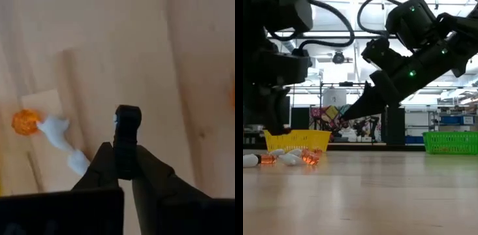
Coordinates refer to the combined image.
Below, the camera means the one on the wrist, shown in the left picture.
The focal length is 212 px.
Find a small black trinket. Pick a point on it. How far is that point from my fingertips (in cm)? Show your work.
Where the fingertips would meet: pixel (135, 156), depth ≈ 11.0 cm
Small black trinket: pixel (128, 133), depth ≈ 9.8 cm
Ahead = object depth - fingertip depth = 9.8 - 11.0 = -1.2 cm
Right of the fingertips ≈ -0.5 cm
Down from the fingertips ≈ -1.3 cm
Total distance = √(ahead² + right² + down²) = √((-1.2)² + (-0.5)² + (-1.3)²) = 1.8 cm
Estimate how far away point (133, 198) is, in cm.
8.7
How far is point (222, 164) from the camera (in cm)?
13.2
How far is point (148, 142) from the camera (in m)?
0.148
